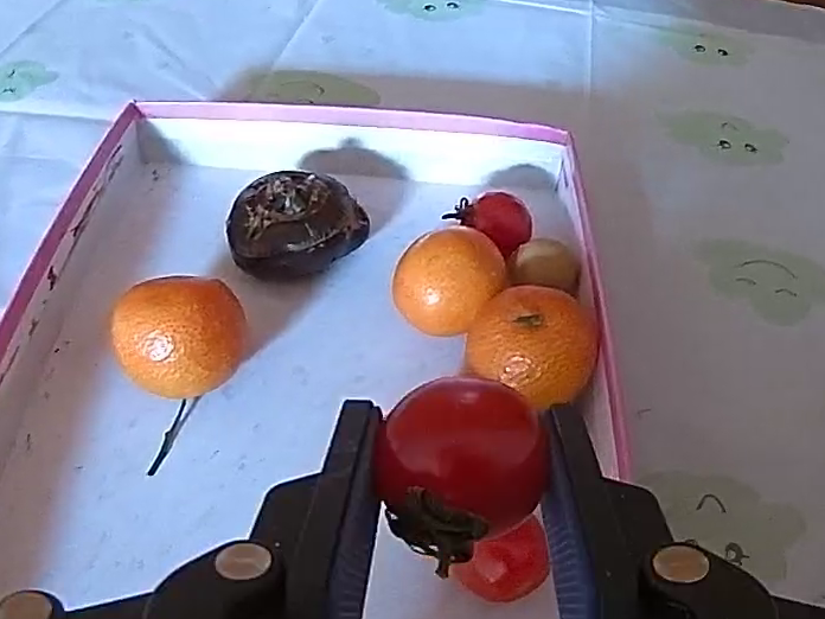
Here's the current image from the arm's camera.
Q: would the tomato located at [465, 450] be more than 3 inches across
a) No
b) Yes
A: a)
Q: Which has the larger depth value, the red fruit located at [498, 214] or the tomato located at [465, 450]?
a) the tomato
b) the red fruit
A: b)
